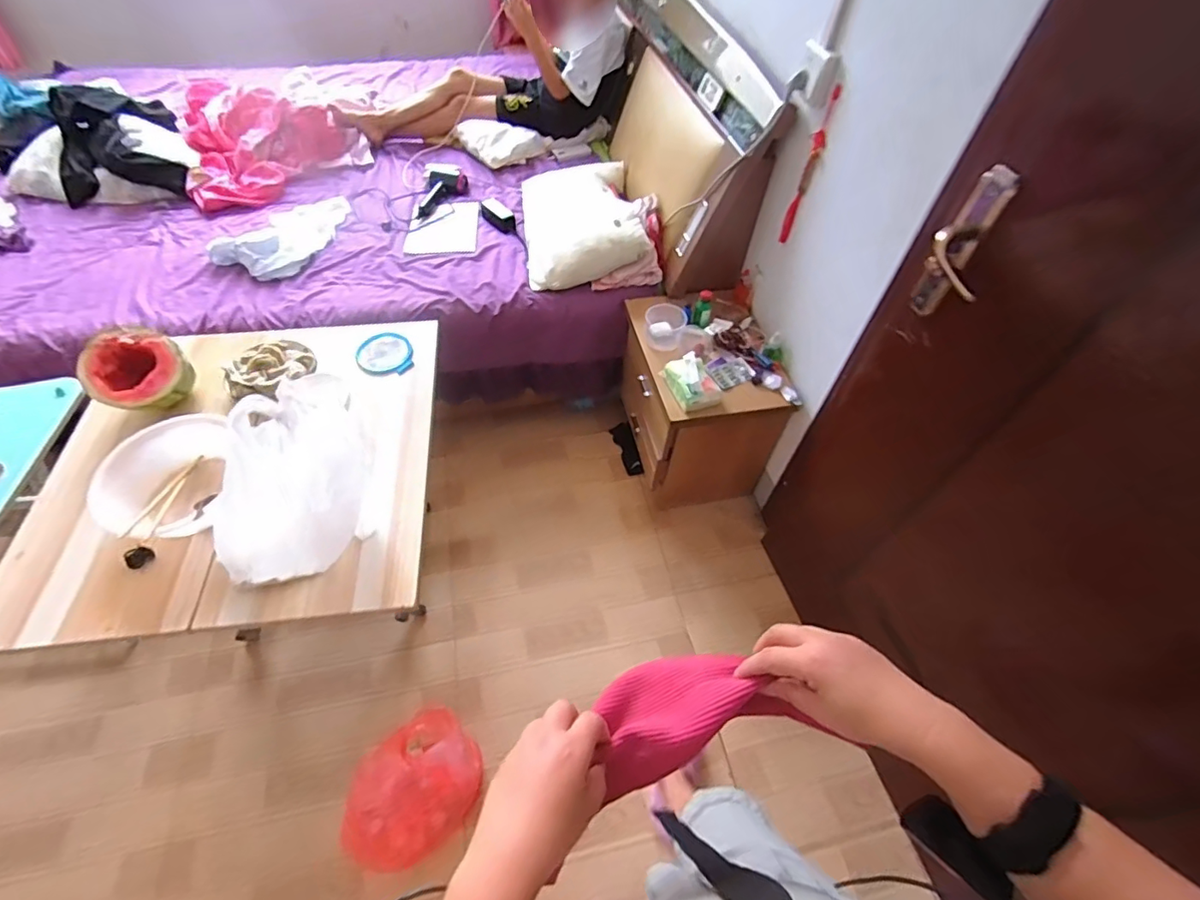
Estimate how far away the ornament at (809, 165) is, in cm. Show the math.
Endpoints: (838, 83), (783, 243)
Actual span ≈ 36.8 cm
Span in pixels = √((838 - 783)² + (243 - 83)²) = 169 px
Focal length ≈ 520 px
Distance from the camera = focal length · actual span / span in pixels = 520 · 36.8 / 169 = 113.2 cm
